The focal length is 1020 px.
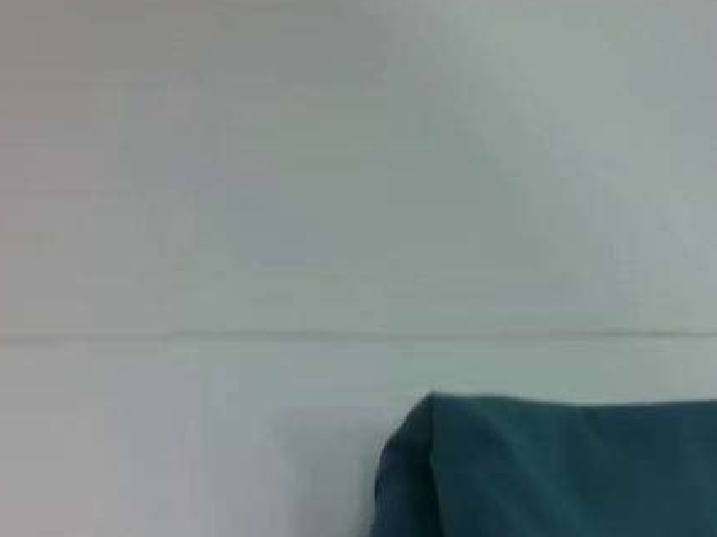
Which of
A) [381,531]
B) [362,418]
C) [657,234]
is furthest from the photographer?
[657,234]

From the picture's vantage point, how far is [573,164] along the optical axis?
62.1cm

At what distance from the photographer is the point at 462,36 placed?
757 mm

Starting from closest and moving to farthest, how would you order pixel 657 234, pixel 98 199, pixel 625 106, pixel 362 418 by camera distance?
pixel 362 418
pixel 98 199
pixel 657 234
pixel 625 106

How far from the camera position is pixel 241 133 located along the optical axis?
529 millimetres

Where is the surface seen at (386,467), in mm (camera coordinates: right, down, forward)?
(9, 67, 341)

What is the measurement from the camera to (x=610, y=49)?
83.8cm

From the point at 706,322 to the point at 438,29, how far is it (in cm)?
34.0

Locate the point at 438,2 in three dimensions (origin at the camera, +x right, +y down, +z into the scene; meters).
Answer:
(0.062, -0.205, 0.807)

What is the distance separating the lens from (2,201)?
421 millimetres

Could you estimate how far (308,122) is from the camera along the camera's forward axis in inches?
22.18

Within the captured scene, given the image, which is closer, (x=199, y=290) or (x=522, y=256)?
(x=199, y=290)

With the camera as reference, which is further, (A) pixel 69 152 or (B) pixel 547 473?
(A) pixel 69 152

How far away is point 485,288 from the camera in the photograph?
0.471 m

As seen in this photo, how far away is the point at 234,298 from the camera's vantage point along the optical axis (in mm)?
410

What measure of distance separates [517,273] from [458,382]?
0.104 meters

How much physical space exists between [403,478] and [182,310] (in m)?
0.115

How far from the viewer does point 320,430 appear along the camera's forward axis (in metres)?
0.360

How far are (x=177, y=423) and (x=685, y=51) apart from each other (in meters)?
0.694

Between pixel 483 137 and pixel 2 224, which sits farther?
pixel 483 137

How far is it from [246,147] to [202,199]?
0.063m

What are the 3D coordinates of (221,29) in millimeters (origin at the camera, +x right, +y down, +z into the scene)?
(-83, -145, 634)

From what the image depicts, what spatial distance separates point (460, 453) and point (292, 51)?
1.228 ft
